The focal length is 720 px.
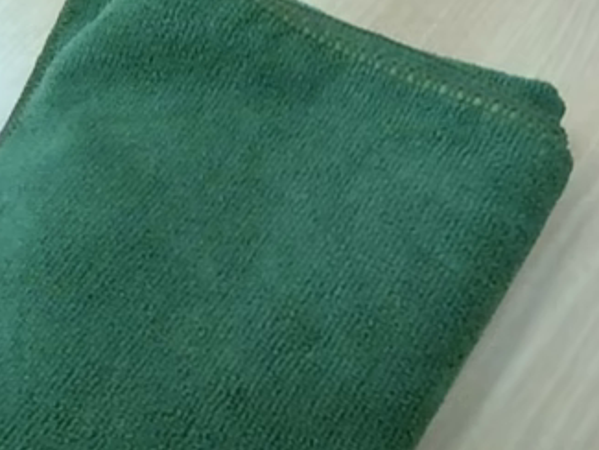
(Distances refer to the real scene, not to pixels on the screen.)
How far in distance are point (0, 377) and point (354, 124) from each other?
134 mm

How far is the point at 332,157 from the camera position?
23.1 centimetres

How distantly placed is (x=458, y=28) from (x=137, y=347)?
6.94 inches

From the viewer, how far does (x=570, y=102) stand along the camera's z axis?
0.886ft

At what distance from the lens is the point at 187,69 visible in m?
0.25

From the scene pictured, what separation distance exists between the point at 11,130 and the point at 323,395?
147mm

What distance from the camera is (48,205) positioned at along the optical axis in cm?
23.0

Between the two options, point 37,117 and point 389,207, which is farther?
point 37,117

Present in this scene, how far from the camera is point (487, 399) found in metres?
0.22

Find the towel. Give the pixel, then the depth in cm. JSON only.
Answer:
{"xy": [209, 238], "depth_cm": 22.0}

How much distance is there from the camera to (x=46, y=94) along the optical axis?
0.831ft

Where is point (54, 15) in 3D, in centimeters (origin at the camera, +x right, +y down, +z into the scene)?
(-10.2, -8.6, 30.2)

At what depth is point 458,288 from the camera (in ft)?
0.69

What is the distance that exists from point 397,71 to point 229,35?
0.06 metres

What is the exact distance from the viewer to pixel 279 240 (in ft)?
0.72

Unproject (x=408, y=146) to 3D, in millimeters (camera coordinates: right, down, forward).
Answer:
(34, -24, 230)

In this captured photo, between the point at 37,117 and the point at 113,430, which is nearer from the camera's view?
the point at 113,430

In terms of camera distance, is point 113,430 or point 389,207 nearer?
point 113,430
